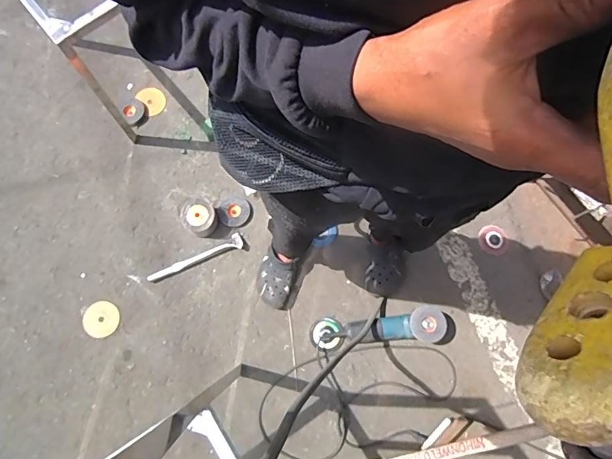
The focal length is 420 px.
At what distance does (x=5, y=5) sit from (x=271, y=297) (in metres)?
1.300

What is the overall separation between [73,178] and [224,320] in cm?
63.5

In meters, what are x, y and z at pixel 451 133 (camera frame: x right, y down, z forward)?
(0.068, -0.046, 0.201)

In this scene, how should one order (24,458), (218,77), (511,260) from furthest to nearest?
(511,260)
(24,458)
(218,77)

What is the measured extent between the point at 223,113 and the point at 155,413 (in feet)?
3.332

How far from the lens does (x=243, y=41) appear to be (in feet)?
0.841

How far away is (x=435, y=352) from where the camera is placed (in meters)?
1.217

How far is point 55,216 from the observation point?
1.221 metres

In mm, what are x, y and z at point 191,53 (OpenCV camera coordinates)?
(-80, -122, 287)

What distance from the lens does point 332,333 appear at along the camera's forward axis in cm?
119.8

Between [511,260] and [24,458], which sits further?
[511,260]

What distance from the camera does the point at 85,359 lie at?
1132 mm

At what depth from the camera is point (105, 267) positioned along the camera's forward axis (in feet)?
3.966

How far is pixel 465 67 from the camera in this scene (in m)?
0.182

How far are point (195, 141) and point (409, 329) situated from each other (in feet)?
2.807

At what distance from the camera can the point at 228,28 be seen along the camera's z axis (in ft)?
0.845

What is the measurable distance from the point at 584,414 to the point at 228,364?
1.160 meters

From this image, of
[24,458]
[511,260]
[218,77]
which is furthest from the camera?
[511,260]

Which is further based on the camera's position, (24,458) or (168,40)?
(24,458)

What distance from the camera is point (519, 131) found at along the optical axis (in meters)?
0.178

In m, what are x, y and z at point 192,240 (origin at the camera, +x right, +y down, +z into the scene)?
(-0.341, 0.032, 1.241)

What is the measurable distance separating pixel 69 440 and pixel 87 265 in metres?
0.459

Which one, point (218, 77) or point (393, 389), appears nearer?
point (218, 77)
